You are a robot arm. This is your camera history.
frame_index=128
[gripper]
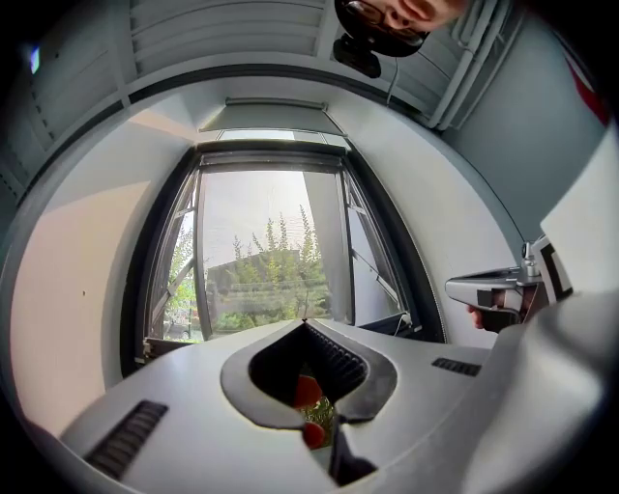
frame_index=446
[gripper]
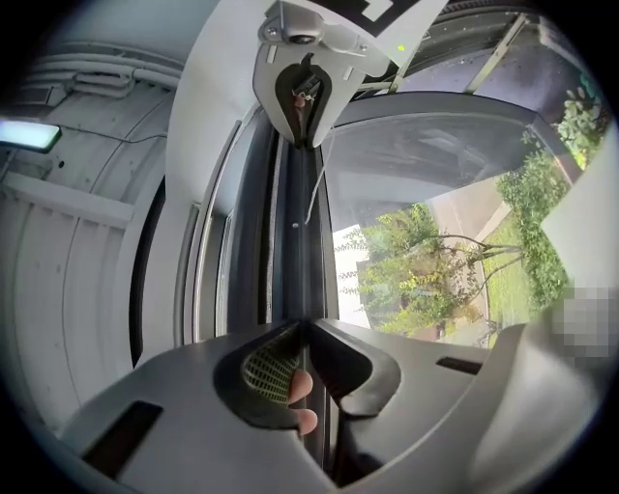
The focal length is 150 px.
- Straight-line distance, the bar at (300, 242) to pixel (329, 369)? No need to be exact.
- 4 inches
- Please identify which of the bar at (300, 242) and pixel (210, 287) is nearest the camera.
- the bar at (300, 242)
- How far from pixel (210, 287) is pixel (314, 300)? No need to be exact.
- 29 inches
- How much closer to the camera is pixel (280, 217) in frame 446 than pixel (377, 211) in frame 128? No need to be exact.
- 13 inches
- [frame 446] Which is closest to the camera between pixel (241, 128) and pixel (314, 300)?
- pixel (314, 300)
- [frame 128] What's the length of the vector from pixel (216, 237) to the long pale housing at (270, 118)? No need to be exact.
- 28 inches
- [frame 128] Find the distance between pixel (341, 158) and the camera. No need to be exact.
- 25 inches
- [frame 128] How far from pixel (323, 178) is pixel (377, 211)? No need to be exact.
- 14 inches
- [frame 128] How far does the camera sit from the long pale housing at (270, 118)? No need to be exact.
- 25 inches
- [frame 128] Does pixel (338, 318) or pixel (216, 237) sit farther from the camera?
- pixel (338, 318)
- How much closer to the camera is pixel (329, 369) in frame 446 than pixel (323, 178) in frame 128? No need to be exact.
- 25 inches
